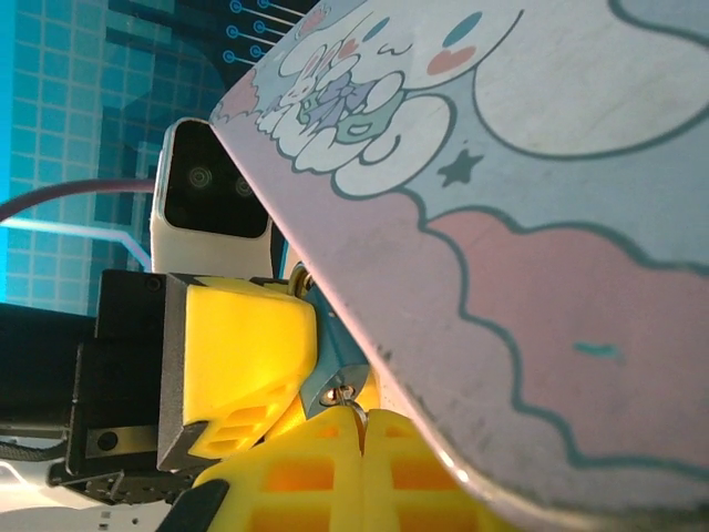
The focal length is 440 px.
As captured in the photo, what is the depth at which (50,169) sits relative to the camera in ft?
2.090

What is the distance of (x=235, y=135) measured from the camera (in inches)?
5.13

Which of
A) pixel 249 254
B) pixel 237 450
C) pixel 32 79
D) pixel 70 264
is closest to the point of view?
pixel 237 450

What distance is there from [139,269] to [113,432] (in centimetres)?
63.5

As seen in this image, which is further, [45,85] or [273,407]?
[45,85]

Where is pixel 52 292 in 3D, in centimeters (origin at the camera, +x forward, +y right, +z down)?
(67.6, -47.8, 3.4)

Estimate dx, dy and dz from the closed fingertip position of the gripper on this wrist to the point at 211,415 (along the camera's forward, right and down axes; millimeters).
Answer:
(7, -35, -1)

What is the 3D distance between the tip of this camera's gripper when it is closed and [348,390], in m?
0.011

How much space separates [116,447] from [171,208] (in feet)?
0.281

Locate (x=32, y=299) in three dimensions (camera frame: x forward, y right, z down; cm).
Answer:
(66.8, -50.4, 4.6)

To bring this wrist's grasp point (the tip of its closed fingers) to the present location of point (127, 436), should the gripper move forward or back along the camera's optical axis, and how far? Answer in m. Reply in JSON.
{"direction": "forward", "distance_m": 0.053}

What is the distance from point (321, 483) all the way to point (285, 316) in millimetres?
39

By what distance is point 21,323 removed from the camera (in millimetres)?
193

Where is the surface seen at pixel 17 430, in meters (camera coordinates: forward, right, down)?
(0.188, -0.149, 0.070)

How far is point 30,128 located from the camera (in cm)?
61.7

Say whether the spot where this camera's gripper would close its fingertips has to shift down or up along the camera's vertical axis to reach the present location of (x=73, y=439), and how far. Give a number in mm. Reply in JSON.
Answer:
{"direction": "down", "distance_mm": 21}

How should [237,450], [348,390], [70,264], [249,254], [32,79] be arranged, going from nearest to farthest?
[348,390], [237,450], [249,254], [32,79], [70,264]

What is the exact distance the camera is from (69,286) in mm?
682

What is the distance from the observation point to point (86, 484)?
24.4cm

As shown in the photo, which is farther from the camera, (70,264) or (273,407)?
(70,264)

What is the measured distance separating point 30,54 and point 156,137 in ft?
0.608

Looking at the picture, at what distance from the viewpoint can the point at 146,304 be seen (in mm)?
152

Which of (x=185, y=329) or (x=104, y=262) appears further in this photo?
(x=104, y=262)

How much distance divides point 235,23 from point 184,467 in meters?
0.712

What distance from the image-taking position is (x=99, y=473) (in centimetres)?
14.5

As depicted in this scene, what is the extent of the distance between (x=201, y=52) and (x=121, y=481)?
2.072 ft

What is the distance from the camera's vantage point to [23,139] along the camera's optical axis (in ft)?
2.027
